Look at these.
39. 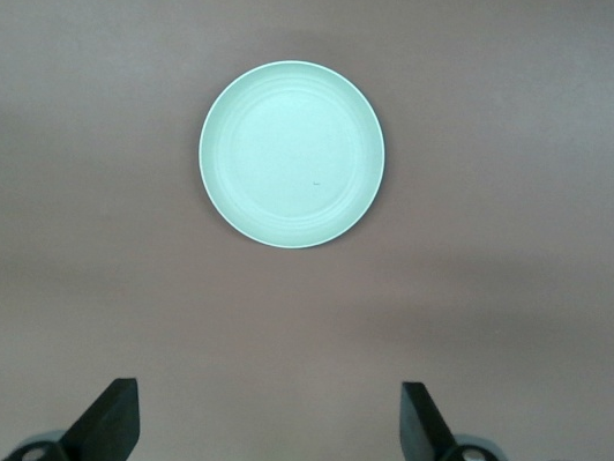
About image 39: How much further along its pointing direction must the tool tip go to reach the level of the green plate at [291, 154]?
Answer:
41.4 centimeters
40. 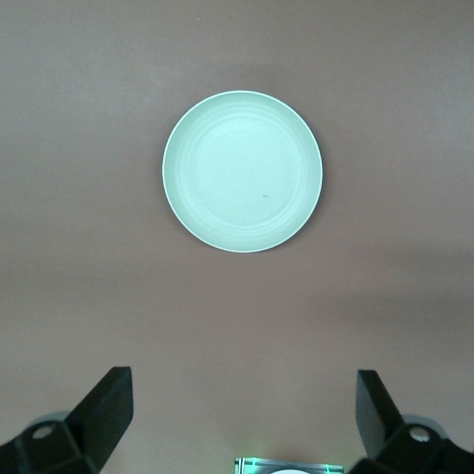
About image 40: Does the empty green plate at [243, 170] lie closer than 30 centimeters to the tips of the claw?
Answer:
nope
